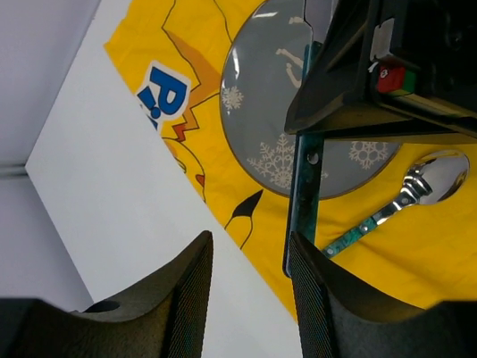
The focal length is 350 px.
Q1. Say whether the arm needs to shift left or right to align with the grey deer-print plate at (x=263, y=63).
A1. Should be right.

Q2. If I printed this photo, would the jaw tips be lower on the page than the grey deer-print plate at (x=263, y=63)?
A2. Yes.

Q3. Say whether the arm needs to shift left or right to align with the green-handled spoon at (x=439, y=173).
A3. Should be right.

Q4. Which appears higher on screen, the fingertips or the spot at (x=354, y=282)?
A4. The fingertips are higher in the image.

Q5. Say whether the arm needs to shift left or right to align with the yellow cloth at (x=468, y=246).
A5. Should be right.

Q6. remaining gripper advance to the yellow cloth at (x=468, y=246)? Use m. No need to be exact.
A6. About 0.08 metres, forward only.

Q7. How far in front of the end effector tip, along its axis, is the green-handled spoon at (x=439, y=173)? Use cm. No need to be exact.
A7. About 12 centimetres along the axis.

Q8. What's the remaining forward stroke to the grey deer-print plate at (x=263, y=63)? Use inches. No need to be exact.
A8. 11 inches.

